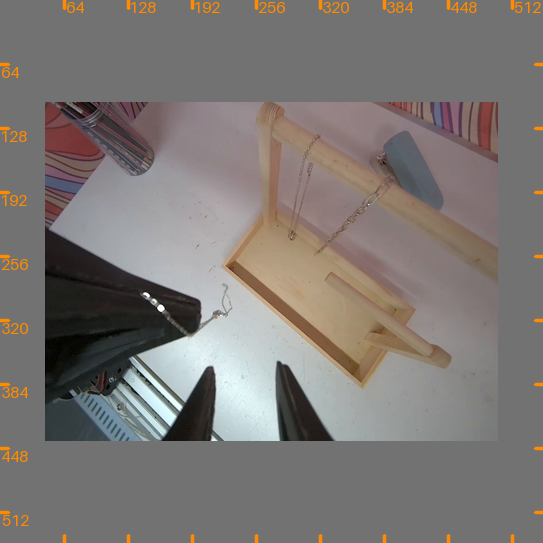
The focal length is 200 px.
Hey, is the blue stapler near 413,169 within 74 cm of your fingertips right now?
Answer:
Yes
